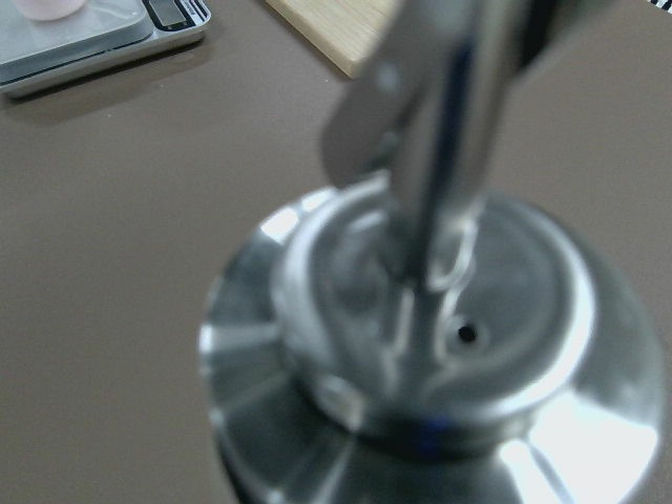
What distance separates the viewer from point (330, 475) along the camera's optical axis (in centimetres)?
11.0

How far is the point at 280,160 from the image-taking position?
1.166ft

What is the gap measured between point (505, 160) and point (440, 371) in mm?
261

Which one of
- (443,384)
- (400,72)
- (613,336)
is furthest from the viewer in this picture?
(613,336)

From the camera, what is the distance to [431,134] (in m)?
0.09

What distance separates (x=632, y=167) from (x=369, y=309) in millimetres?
291

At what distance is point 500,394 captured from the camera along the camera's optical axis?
113mm

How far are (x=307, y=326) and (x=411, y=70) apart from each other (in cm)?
6.8

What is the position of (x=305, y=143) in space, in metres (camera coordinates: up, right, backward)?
(0.081, -0.024, -0.366)

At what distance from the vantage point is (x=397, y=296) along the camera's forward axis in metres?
0.13

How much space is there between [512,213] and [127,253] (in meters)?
0.25

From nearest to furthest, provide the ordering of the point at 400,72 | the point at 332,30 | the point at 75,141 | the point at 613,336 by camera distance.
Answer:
the point at 400,72, the point at 613,336, the point at 75,141, the point at 332,30

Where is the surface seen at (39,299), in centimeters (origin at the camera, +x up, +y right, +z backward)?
(-3.0, -18.1, -29.4)

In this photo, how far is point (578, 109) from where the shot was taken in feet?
1.22

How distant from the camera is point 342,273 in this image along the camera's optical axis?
0.13m

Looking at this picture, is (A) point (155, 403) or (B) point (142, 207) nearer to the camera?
(A) point (155, 403)

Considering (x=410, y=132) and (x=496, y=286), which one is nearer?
(x=410, y=132)

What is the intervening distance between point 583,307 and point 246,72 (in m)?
0.37

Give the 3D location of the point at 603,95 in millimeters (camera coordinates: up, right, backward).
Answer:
(122, 208, -380)

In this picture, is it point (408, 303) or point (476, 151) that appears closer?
point (476, 151)

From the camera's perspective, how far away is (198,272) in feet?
0.98

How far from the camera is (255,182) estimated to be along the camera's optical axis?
34.4cm

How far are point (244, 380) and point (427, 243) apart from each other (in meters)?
0.06
